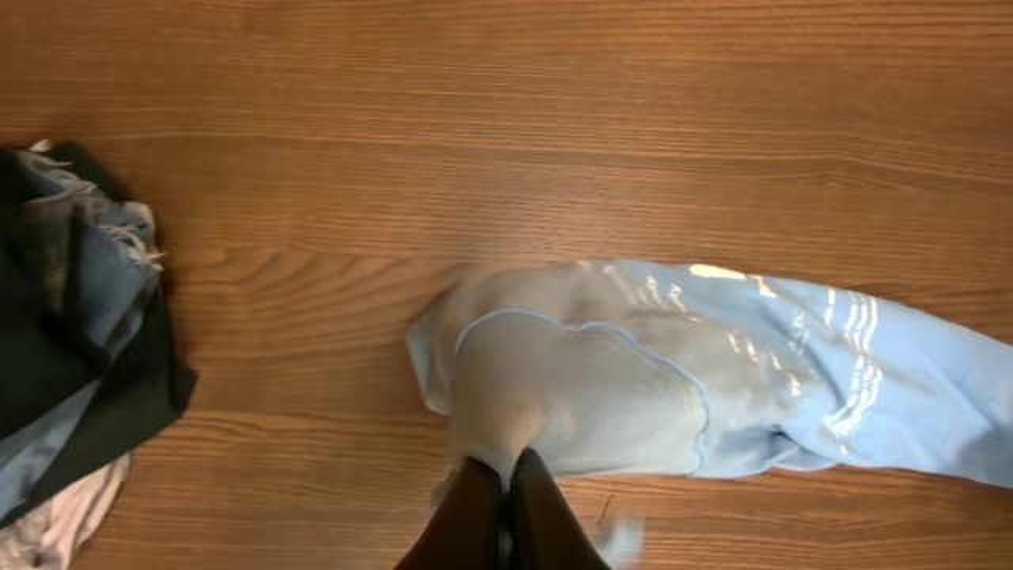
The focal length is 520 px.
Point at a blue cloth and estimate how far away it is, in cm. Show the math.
Position in the image: (641, 366)
Opposite edges: (708, 475), (714, 267)
Span in pixels = sqrt((714 - 708)^2 + (475 - 267)^2) = 208 px
Physical span ≈ 16.1 cm
Distance = focal length * physical span / span in pixels = 520 * 16.1 / 208 = 40.2 cm
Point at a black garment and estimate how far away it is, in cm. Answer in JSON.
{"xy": [143, 396], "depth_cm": 34.2}
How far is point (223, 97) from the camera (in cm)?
39.8
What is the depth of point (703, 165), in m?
0.420
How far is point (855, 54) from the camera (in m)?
0.435
